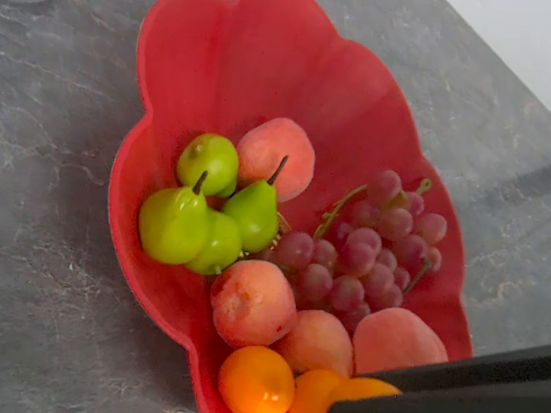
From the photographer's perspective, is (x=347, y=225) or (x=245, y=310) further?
(x=347, y=225)

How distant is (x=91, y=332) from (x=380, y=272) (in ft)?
0.530

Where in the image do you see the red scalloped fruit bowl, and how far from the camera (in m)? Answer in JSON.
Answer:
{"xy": [244, 56], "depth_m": 0.287}

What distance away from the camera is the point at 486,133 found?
23.57 inches

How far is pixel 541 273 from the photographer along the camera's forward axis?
59.8 centimetres

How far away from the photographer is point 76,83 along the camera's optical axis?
0.761ft

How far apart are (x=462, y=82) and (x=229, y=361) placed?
457mm

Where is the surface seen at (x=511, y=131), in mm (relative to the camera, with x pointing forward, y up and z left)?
(653, 69, -244)

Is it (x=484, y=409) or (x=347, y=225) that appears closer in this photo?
(x=484, y=409)

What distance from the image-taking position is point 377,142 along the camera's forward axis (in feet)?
1.166

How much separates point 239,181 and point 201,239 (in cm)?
7.2

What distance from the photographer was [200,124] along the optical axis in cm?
27.4

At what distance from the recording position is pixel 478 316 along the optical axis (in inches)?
18.37

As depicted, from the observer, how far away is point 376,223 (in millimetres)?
318

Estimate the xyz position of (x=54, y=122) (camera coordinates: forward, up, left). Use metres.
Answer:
(0.216, 0.037, 0.102)

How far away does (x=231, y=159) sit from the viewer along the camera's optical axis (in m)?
0.251

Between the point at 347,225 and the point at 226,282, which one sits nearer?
the point at 226,282

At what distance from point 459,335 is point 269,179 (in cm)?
15.0
